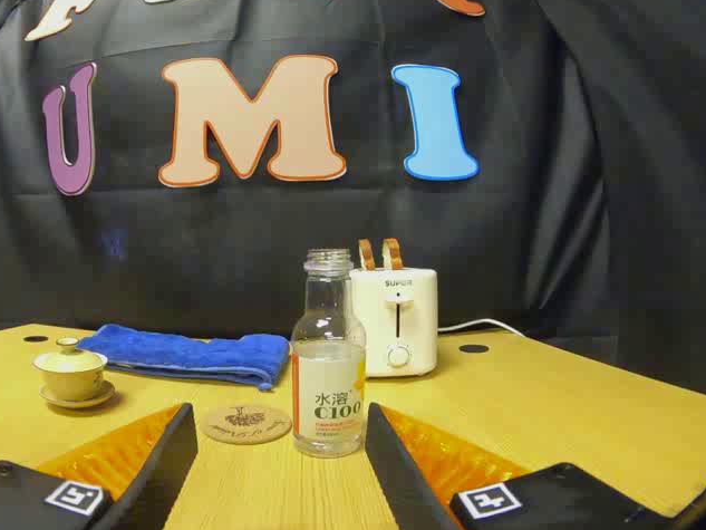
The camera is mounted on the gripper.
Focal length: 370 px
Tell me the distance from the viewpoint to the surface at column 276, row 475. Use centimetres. About 24.6cm.
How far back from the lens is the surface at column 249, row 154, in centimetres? It's 62.8cm away.
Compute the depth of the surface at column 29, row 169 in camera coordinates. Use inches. Approximately 21.8in.
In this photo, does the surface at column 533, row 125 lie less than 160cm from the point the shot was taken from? yes
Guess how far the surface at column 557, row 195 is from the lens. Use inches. 29.0in from the camera.
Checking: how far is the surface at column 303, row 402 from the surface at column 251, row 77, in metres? Around 0.678m, point to point.
